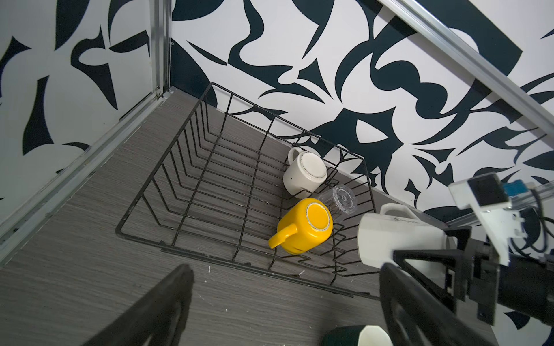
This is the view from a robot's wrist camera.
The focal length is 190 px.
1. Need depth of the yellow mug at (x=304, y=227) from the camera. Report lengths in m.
0.327 metres
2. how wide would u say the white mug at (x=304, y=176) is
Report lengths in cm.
8.7 centimetres
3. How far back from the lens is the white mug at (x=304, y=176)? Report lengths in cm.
42.6 centimetres
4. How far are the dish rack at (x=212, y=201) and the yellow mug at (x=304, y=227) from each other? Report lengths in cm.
20.0 centimetres
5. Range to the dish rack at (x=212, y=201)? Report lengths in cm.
40.2 centimetres
